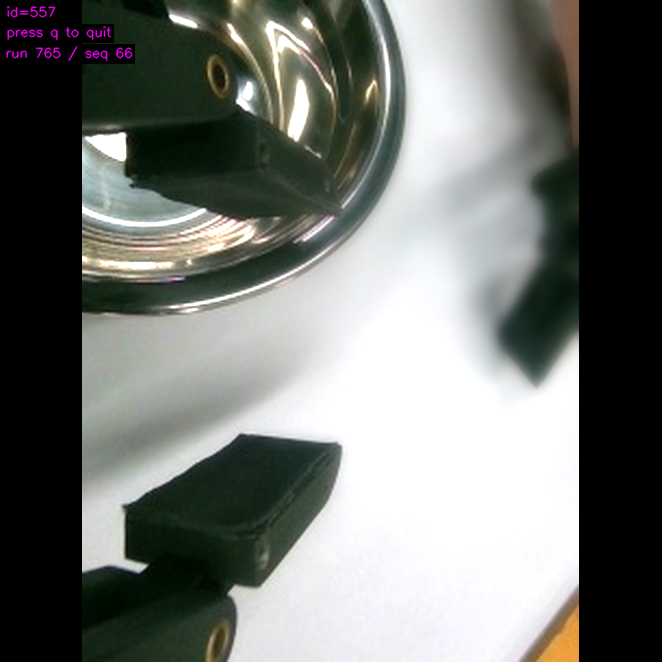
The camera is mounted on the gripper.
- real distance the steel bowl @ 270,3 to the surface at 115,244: 93 mm
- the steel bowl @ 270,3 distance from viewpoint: 144 mm
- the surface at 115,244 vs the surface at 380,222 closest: the surface at 115,244
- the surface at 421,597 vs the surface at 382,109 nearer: the surface at 382,109
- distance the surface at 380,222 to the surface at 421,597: 126 mm
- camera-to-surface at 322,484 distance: 92 mm
